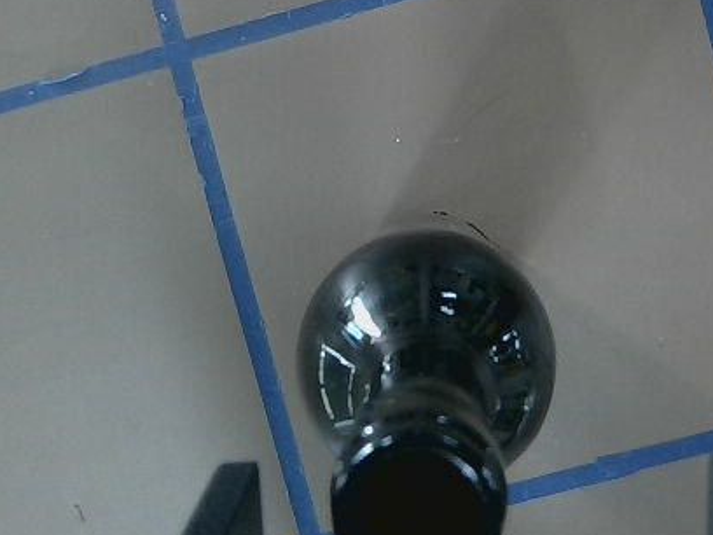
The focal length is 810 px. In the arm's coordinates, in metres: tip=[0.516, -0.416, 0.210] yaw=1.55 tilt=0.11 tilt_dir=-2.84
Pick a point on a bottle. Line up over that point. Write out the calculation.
Bottle: at (425, 336)
Where the gripper would land: (481, 482)
Offset right in the image ≈ -0.011 m
Offset up in the image ≈ 0.024 m
Image right, in the arm's axes = (cos(yaw), sin(yaw)) = (cos(1.55), sin(1.55)) = (0.021, 1.000)
Image up, in the arm's axes = (-sin(yaw), cos(yaw)) = (-1.000, 0.021)
Move = offset right × image right + offset up × image up = -0.011 × (0.021, 1.000) + 0.024 × (-1.000, 0.021) = (-0.024, -0.010) m
New position = tip + move = (0.516, -0.416) + (-0.024, -0.010) = (0.492, -0.426) m
Distance to move = √((-0.024)² + (-0.010)²) = 0.026 m
Lined up before moving (within 0.02 m)? 0.026 ≥ 0.02, so no
